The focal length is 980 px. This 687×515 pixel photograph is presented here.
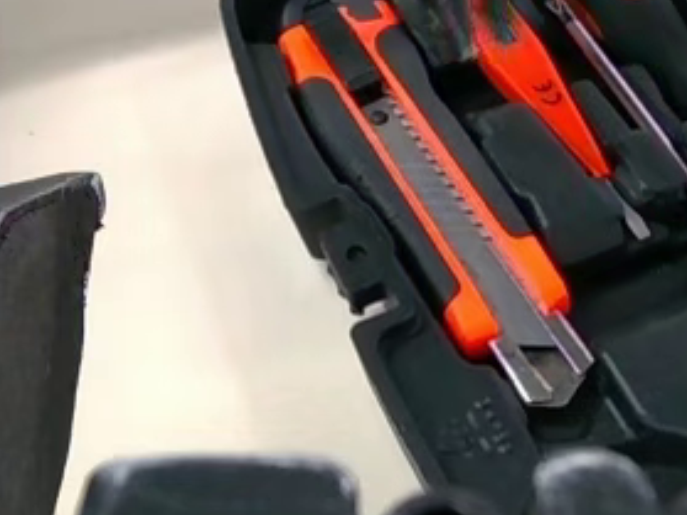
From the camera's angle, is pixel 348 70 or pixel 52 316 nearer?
pixel 52 316

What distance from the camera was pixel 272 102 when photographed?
0.28 m

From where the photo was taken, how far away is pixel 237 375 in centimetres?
24.8

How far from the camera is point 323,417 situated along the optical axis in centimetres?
23.9

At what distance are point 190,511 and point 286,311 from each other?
0.21 metres

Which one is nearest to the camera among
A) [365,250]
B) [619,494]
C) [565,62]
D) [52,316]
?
[619,494]

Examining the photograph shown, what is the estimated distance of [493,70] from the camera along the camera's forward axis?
27.6 centimetres

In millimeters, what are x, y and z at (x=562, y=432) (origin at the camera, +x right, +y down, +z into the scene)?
(48, 38, 219)

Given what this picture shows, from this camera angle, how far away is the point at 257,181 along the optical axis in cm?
28.4

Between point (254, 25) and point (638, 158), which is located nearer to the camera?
point (638, 158)

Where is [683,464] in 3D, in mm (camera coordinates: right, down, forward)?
(72, 44, 212)

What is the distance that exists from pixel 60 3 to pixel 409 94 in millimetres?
140

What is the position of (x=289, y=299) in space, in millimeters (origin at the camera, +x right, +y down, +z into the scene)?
(-14, 10, 260)

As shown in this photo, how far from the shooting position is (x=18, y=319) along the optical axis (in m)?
0.08

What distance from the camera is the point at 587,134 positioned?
0.861ft

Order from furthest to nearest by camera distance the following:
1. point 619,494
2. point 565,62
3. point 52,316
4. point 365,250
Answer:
point 565,62, point 365,250, point 52,316, point 619,494

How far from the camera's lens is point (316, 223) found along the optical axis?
0.814 ft

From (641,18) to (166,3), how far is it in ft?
0.52

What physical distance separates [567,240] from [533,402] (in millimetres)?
45

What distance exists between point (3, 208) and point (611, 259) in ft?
0.63

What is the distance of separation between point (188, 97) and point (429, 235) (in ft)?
0.34

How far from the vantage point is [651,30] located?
0.28 metres

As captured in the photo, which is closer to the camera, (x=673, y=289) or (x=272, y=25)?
(x=673, y=289)
